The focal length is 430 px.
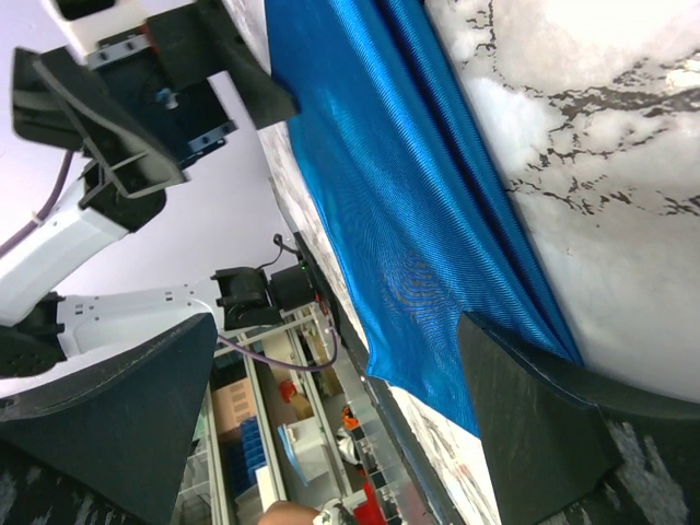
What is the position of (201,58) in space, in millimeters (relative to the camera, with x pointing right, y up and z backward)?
(-116, 158, -326)

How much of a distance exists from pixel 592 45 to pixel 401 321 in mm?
178

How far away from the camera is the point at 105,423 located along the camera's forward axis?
8.3 centimetres

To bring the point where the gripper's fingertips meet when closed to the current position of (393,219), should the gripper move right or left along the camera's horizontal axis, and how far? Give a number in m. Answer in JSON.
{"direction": "right", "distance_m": 0.023}

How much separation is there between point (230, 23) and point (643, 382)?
1.137 feet

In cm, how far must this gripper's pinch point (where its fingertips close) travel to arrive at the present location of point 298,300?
49.2

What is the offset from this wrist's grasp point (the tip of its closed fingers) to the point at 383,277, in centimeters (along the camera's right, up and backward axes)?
(2.3, 1.3, -8.8)

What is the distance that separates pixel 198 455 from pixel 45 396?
8.959 ft

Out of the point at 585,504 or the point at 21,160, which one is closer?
the point at 585,504

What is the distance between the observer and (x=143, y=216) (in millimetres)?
436

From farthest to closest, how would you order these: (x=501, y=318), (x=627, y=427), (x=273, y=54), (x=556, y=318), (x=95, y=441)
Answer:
(x=273, y=54) → (x=501, y=318) → (x=556, y=318) → (x=95, y=441) → (x=627, y=427)

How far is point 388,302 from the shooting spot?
0.807ft

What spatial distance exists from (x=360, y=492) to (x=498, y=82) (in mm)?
2261

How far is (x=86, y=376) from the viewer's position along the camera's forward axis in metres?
0.09

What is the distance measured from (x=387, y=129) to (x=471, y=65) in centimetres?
5.1

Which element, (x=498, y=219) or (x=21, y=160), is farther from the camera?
(x=21, y=160)

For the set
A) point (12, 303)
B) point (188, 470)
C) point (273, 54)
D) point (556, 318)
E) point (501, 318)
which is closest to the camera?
point (556, 318)

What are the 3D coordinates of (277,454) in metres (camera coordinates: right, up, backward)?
(-0.420, -1.051, -2.368)

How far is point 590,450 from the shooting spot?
0.07 metres

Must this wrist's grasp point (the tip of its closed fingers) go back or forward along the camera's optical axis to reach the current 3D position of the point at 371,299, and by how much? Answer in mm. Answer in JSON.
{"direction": "forward", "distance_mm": 131}

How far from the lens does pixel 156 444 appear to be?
104 mm

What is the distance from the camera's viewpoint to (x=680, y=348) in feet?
0.24

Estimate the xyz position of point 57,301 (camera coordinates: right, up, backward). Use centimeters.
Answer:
(-36.4, -4.5, -52.4)

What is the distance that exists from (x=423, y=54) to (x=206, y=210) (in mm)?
803

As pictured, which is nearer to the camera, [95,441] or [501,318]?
[95,441]

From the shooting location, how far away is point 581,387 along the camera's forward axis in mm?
80

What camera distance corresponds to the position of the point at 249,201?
872mm
